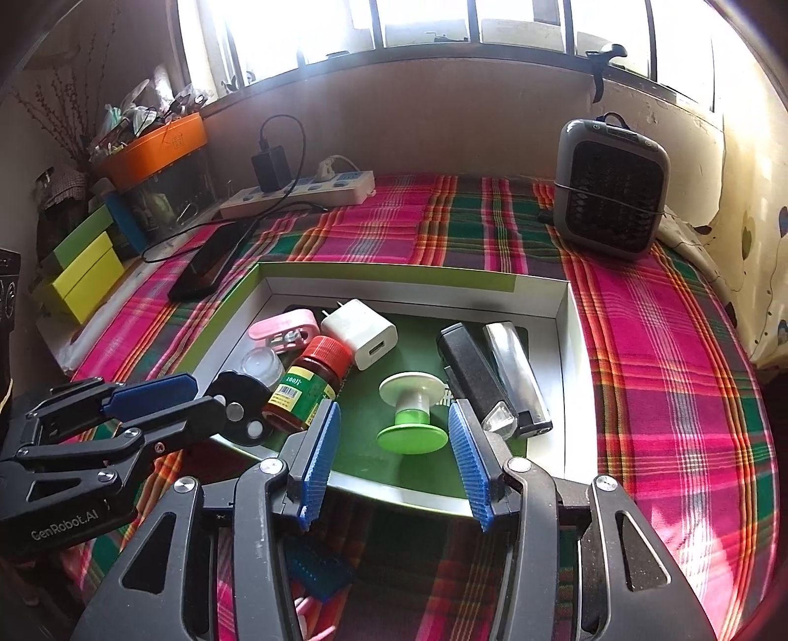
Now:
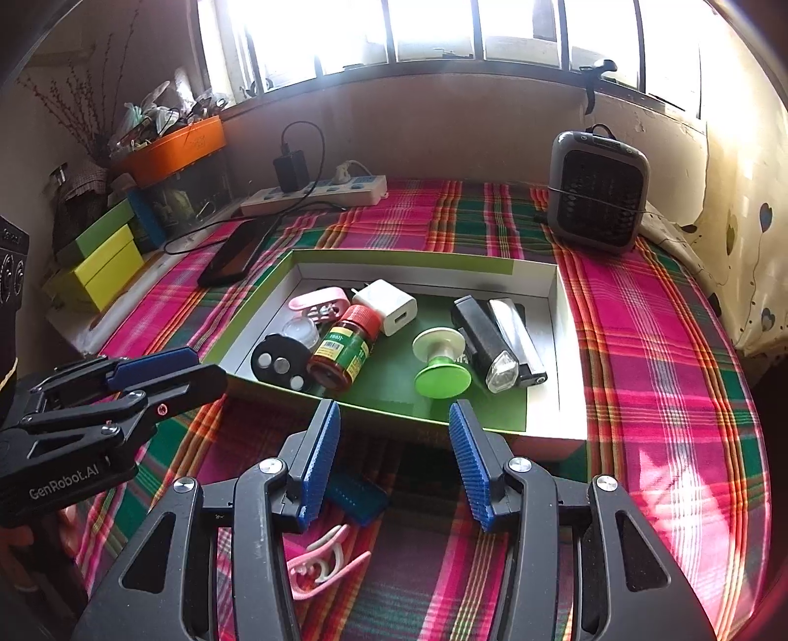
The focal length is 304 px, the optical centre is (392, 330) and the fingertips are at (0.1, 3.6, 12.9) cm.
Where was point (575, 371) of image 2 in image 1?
[587, 414]
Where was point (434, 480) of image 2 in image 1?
[404, 551]
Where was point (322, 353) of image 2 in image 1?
[277, 402]
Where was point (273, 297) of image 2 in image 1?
[236, 319]
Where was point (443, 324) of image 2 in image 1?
[425, 359]
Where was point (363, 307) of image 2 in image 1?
[330, 340]
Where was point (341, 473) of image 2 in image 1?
[302, 543]
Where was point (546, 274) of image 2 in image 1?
[554, 292]
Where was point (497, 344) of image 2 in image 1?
[491, 392]
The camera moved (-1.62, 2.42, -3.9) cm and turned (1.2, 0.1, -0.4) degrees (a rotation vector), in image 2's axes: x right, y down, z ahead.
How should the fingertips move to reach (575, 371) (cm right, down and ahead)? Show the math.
Match in image 1: (587, 414)
Lens distortion: too large to triangulate
Depth ≈ 15.0 cm
Right of the camera ≈ 10.5 cm
Down from the camera ≈ 2.3 cm
From the fingertips = (right, down, depth) − fingertips = (10.5, 2.3, 15.0) − (0.1, 3.6, 12.9) = (10.4, -1.3, 2.1) cm
If I closed now, would that point be between the fingertips? no
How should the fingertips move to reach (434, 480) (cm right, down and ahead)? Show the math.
Match in image 1: (404, 551)
Lens distortion: too large to triangulate
Depth ≈ 15.1 cm
Right of the camera ≈ 2.3 cm
Down from the camera ≈ 8.2 cm
From the fingertips = (right, down, depth) − fingertips = (2.3, 8.2, 15.1) − (0.1, 3.6, 12.9) = (2.2, 4.6, 2.2) cm
If I closed now, would that point be between the fingertips? no
